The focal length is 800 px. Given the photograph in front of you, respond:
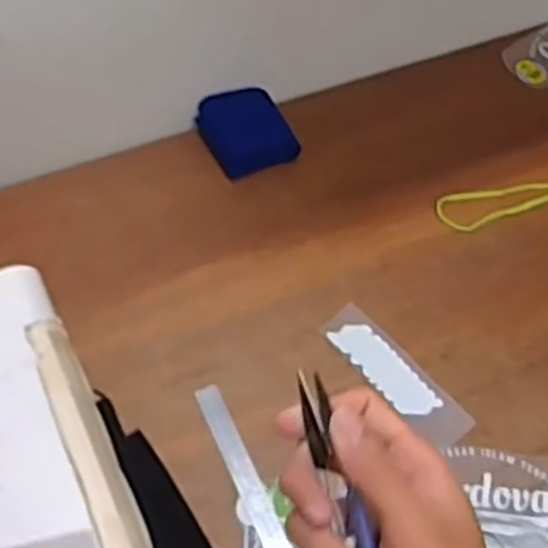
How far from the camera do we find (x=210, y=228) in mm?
1045

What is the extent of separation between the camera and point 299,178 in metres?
1.074

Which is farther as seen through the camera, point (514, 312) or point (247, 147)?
point (247, 147)

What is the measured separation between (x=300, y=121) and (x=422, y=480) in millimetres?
836

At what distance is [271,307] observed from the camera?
3.160 feet

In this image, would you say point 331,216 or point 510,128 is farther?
point 510,128

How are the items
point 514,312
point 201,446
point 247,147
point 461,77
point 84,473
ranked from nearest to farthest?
point 84,473 → point 201,446 → point 514,312 → point 247,147 → point 461,77

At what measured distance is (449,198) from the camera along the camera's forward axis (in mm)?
1059

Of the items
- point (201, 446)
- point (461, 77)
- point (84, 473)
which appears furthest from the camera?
point (461, 77)

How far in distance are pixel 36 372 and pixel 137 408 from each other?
0.610 ft

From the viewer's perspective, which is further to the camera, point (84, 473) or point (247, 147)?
point (247, 147)

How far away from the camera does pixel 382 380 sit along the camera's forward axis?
911 millimetres

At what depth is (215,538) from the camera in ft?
2.678

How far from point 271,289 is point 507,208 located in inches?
13.47

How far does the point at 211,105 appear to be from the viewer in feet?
3.567

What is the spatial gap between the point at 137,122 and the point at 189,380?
0.371 m

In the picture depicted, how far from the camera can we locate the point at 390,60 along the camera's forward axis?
118.7cm

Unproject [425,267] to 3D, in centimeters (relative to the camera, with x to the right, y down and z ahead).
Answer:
(19.0, -0.9, 99.3)

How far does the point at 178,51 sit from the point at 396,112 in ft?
1.075

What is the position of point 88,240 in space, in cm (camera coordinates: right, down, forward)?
(-24.2, -4.4, 105.5)

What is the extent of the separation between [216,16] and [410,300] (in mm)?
442

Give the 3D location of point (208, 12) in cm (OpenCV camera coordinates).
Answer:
(-8.3, -33.5, 101.1)

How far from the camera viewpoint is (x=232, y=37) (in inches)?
41.52
